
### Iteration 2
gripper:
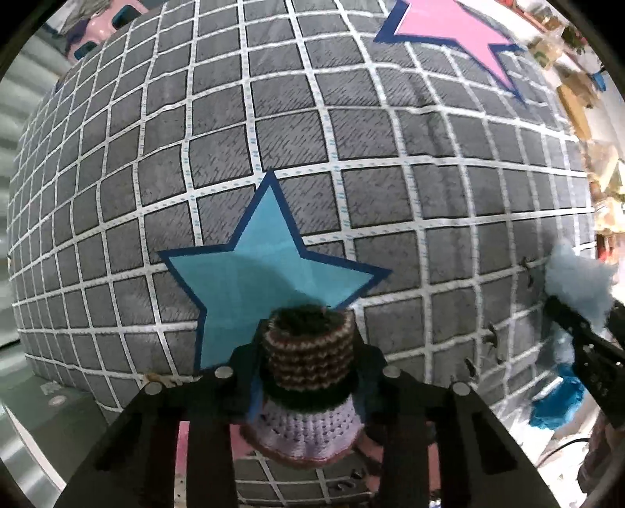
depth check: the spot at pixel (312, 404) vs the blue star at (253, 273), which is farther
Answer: the blue star at (253, 273)

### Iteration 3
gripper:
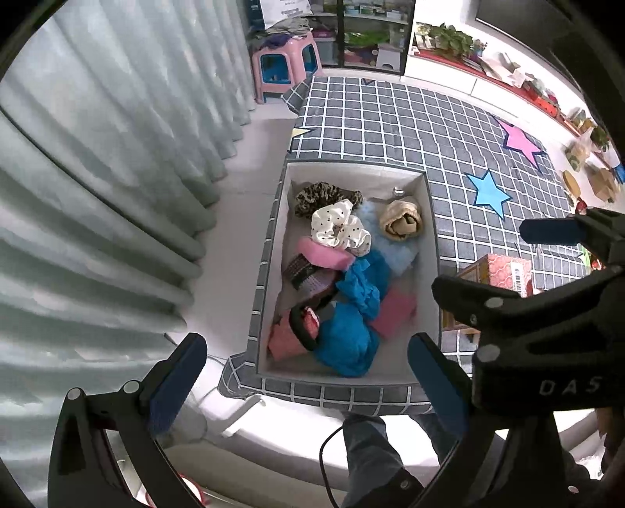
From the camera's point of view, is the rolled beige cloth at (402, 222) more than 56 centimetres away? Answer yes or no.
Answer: no
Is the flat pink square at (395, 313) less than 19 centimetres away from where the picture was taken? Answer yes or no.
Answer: no
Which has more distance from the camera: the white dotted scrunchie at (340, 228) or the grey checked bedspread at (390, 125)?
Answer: the grey checked bedspread
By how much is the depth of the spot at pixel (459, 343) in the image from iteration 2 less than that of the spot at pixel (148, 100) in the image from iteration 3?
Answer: 35.3 centimetres
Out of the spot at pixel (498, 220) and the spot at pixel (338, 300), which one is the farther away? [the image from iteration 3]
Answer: the spot at pixel (498, 220)
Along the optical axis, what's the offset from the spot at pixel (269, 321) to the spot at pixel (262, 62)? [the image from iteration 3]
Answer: about 74.7 centimetres
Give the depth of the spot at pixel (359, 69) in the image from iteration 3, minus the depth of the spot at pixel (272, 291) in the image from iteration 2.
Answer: 113.5 centimetres
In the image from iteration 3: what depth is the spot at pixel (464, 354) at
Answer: about 30.1 centimetres
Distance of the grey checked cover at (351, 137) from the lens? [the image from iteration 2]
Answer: about 12.3 centimetres
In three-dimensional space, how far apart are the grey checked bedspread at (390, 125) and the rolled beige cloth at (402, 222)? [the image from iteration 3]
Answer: about 29.6 centimetres
